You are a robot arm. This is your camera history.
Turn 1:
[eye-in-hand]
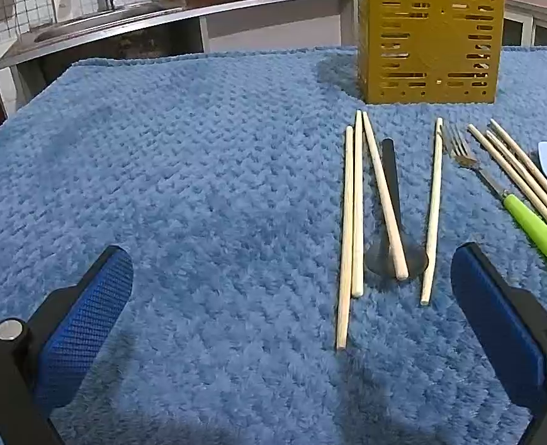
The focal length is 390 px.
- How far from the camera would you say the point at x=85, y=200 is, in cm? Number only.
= 28.7
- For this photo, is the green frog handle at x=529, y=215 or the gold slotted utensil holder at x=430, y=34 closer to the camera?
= green frog handle
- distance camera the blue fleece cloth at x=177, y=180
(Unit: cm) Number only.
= 30.2
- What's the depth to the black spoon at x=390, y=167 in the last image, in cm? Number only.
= 28.8
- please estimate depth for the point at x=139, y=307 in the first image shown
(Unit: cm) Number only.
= 20.7
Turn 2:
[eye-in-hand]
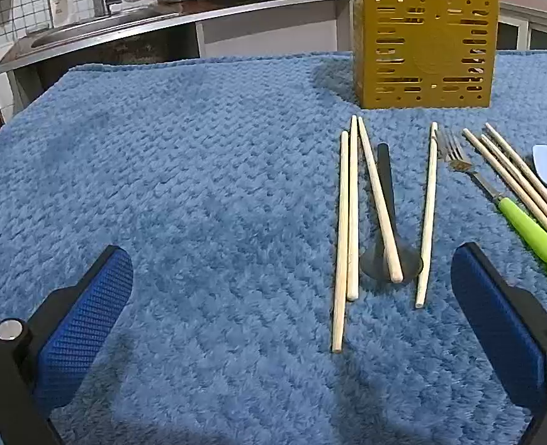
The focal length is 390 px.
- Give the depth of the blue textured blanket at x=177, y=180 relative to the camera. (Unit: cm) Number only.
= 31.0
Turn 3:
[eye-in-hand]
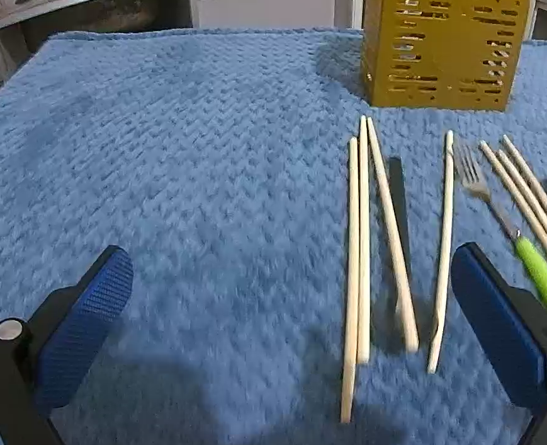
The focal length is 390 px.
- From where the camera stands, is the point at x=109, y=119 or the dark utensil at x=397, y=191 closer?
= dark utensil at x=397, y=191
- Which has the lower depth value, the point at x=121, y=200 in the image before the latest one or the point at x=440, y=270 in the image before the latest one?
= point at x=440, y=270 in the image before the latest one
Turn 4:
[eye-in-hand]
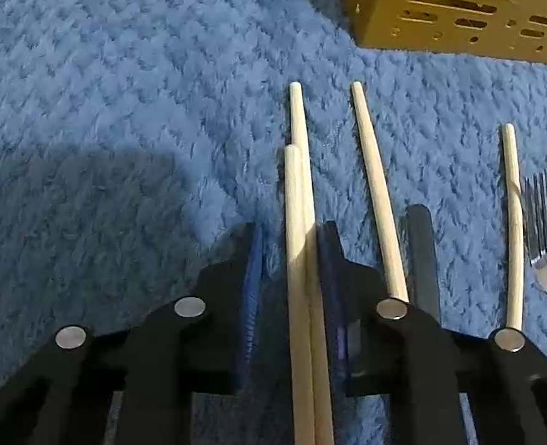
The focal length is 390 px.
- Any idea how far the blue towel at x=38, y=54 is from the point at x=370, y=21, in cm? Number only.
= 15.3
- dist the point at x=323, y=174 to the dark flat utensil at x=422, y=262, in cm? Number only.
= 4.8
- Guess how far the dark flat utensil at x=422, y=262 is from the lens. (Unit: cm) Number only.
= 13.0
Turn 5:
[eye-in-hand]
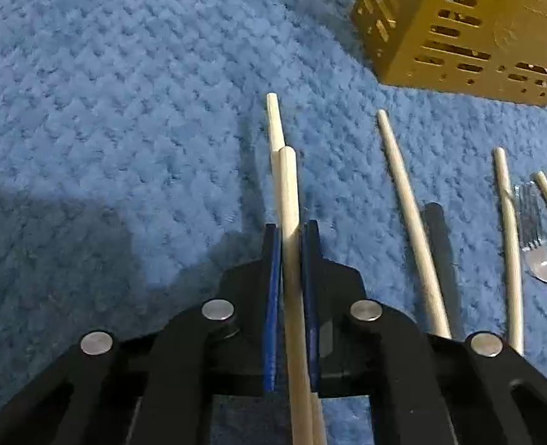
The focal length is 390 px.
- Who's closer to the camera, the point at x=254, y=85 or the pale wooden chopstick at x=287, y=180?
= pale wooden chopstick at x=287, y=180
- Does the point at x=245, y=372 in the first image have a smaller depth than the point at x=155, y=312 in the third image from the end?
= Yes
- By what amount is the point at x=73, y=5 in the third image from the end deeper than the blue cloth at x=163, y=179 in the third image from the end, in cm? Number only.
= 55.5
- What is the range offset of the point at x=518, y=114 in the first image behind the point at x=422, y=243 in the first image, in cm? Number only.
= 11.7
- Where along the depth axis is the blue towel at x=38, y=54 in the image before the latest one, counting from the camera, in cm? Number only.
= 14.4
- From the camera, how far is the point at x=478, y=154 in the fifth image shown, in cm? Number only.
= 19.3
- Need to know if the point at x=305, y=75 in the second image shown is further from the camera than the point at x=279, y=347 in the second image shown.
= Yes
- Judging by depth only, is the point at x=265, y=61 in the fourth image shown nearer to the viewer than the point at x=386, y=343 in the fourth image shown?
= No
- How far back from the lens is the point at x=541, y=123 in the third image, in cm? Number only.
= 32.5
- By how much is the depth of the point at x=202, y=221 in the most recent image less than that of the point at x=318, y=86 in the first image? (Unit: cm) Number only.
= 28.1
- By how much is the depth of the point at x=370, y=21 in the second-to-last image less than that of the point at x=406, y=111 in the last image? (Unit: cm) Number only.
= 4.9
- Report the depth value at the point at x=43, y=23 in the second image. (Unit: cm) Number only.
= 120.9
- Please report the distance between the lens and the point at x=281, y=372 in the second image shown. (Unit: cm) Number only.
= 17.6
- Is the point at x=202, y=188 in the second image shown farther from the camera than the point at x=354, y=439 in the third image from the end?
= Yes
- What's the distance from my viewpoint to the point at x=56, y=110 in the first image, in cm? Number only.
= 43.4
